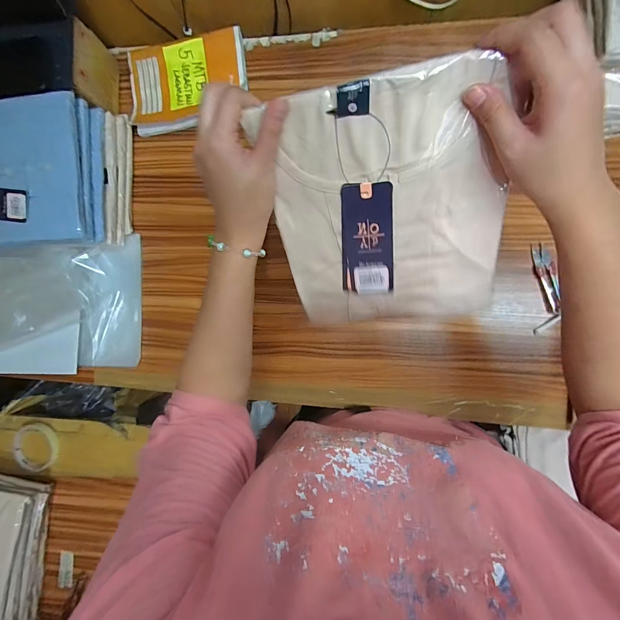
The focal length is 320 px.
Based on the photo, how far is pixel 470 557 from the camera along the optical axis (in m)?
0.197

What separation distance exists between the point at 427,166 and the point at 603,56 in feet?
1.033

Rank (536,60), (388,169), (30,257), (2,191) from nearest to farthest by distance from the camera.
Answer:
(536,60) < (388,169) < (2,191) < (30,257)

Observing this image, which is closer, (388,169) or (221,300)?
(388,169)

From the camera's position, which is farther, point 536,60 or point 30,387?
point 30,387

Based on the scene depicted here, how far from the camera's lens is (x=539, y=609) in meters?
0.167

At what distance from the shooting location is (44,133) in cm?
45.4

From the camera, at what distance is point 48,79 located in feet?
1.528

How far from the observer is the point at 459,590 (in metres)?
0.182

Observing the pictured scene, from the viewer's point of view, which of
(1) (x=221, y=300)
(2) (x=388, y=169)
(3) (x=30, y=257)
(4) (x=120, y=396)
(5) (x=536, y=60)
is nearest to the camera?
(5) (x=536, y=60)

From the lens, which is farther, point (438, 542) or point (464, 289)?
point (464, 289)

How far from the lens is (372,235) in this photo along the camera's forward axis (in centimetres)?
30.6

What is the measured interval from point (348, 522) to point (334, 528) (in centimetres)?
1.2

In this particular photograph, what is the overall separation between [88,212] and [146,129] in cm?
19.5

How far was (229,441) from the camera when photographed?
1.026 feet

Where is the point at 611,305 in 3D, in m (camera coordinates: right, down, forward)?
(0.233, -0.003, 0.247)

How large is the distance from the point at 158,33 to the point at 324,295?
58.5 centimetres

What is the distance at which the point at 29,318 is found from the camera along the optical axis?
0.554 m

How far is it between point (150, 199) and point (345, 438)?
0.536 metres

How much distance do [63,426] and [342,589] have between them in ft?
2.044

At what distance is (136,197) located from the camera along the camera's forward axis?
572mm

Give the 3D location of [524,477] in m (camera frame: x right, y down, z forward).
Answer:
(0.159, 0.124, 0.237)

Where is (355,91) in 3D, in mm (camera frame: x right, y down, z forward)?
(34, -163, 240)
